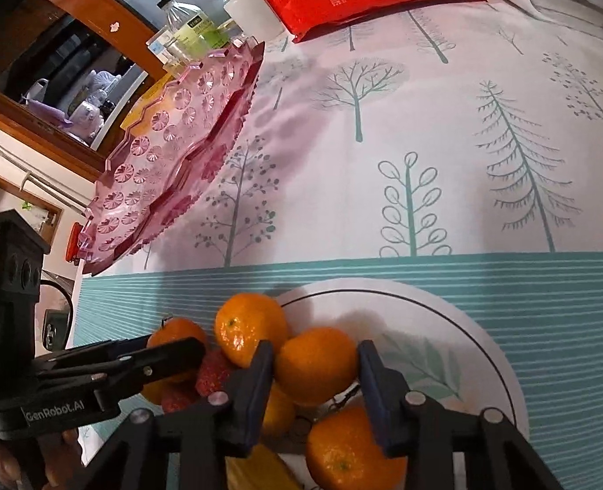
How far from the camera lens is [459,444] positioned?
51 millimetres

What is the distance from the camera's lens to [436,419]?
2.31 inches

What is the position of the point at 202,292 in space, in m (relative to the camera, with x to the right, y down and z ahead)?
(-0.077, 0.035, 0.194)

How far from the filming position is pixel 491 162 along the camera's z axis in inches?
5.01

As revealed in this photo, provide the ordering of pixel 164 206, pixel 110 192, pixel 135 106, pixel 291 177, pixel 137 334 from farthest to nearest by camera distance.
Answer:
pixel 135 106 > pixel 110 192 > pixel 137 334 > pixel 291 177 > pixel 164 206

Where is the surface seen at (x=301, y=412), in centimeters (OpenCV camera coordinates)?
(-0.1, 9.0, 12.6)

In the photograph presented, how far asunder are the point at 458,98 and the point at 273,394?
0.228 meters

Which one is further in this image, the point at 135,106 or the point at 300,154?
the point at 135,106

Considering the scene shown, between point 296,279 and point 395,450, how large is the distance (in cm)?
11.3

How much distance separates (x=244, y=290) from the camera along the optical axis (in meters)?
0.175

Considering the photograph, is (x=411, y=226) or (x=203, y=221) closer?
(x=411, y=226)

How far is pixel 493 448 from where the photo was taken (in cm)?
4.2

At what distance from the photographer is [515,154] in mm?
120

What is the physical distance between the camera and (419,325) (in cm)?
11.7

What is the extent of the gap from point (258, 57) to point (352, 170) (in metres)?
0.113

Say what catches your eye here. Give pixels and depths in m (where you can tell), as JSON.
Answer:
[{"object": "clear bottle", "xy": [182, 23]}, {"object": "tablecloth", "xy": [446, 150], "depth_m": 0.144}, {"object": "white bottle", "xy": [249, 14]}]

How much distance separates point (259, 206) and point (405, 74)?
0.169m

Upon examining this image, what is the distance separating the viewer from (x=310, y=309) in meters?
0.148
